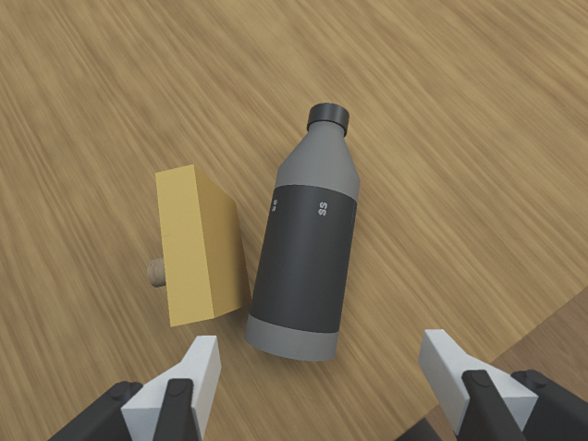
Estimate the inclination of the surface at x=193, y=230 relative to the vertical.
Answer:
90 degrees
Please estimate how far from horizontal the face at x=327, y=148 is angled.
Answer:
29 degrees
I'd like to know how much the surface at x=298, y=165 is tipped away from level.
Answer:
25 degrees
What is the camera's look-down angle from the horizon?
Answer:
78 degrees
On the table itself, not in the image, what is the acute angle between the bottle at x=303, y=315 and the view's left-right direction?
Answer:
80 degrees
